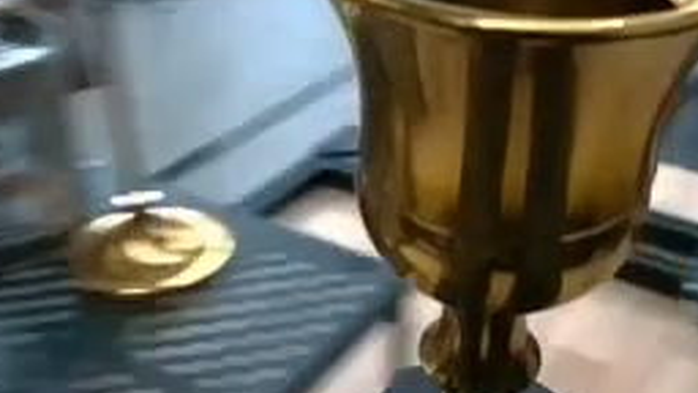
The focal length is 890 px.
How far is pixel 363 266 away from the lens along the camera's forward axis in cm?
39.1

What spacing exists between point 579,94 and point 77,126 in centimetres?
35.9

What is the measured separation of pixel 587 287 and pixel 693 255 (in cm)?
58.1

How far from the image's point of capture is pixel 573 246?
0.266 feet

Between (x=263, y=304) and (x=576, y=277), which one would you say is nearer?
(x=576, y=277)

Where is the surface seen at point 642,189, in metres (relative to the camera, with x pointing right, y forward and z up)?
(0.027, 0.082, 0.001)

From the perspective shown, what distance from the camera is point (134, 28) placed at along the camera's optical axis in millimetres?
3668

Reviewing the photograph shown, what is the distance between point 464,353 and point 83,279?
1.039 ft

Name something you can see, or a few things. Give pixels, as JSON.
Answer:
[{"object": "cup", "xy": [538, 23]}]

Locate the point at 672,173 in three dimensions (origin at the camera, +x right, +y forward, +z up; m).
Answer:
(0.278, 0.753, 0.019)

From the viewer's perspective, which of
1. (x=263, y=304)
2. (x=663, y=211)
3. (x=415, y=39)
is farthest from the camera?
(x=663, y=211)

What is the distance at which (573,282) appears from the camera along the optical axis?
84 mm

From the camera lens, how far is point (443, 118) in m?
0.074

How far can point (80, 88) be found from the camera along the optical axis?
15.80 inches

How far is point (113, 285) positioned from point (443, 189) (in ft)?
1.040

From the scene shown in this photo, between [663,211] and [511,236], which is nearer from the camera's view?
[511,236]

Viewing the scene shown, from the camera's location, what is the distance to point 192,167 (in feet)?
8.608

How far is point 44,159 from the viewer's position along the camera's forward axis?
382 millimetres
